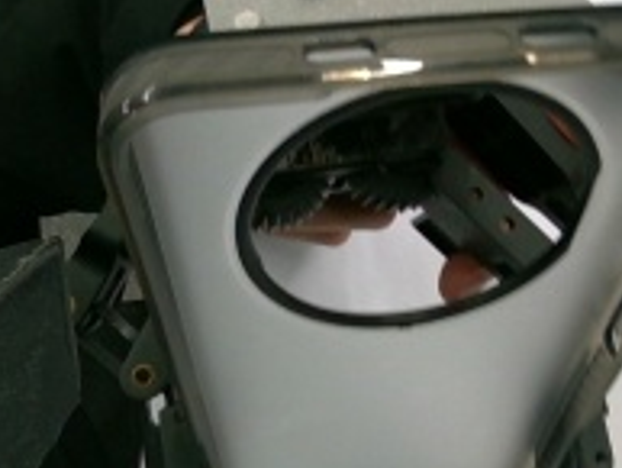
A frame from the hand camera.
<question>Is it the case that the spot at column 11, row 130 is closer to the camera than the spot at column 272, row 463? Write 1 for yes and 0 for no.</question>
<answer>0</answer>
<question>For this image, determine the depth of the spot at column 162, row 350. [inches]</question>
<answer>4.0 inches</answer>
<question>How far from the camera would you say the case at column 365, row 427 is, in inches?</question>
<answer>5.6 inches</answer>
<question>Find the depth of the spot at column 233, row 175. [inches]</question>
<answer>3.0 inches</answer>
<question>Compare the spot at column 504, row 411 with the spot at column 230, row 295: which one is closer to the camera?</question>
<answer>The spot at column 230, row 295</answer>
